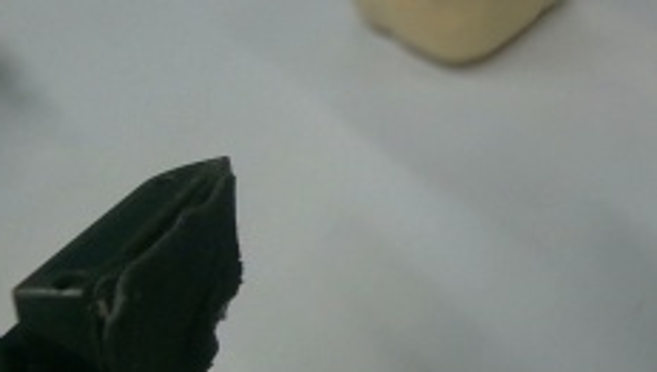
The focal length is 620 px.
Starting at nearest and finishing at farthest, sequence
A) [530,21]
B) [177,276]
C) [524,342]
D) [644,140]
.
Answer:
[177,276] → [524,342] → [644,140] → [530,21]

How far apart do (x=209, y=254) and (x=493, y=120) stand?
17.1cm

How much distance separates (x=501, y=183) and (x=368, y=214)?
4.8 centimetres

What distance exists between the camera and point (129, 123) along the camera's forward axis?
0.287 meters

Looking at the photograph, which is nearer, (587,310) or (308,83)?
(587,310)

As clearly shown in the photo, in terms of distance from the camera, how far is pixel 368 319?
0.634ft

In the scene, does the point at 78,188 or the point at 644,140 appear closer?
the point at 644,140

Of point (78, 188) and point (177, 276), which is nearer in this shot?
point (177, 276)

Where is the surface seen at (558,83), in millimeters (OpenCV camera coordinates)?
(92, -41, 235)

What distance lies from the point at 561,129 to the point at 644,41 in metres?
0.062

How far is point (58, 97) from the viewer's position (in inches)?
12.31

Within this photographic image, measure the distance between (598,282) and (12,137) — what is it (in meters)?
0.257

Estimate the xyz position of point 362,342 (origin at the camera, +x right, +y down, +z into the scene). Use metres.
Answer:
(0.011, 0.047, 0.189)

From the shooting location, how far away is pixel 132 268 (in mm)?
70

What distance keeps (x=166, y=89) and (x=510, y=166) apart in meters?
0.164

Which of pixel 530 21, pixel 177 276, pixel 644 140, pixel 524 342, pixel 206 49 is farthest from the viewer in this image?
pixel 206 49

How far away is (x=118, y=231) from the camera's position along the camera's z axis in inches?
2.96

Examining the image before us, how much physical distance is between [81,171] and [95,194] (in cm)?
1.7

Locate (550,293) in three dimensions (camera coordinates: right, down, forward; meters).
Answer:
(0.067, 0.033, 0.181)

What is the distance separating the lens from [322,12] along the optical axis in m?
0.306

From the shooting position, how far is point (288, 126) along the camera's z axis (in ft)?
0.849

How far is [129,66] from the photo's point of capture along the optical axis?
0.315 meters

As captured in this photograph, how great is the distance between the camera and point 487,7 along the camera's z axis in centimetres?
23.0
